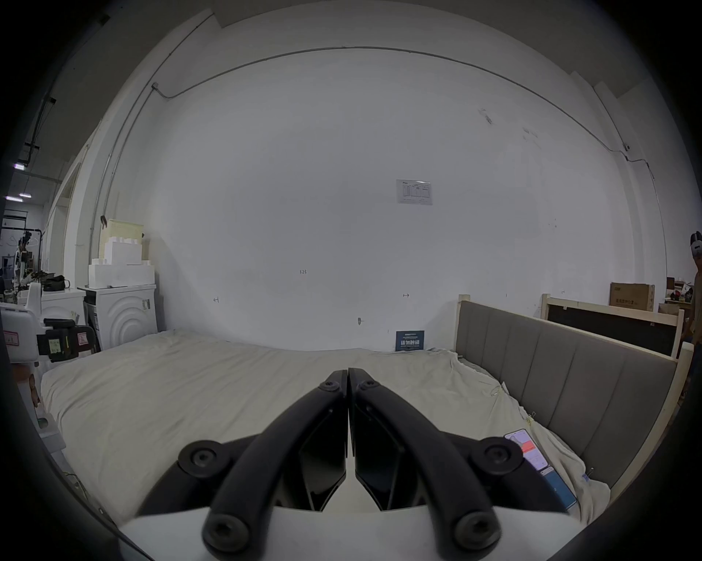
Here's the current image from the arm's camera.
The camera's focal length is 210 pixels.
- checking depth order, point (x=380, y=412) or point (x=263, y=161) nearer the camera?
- Point (x=380, y=412).
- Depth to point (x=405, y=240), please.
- 1.2 m.
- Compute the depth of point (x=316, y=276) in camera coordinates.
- 1.2 m.
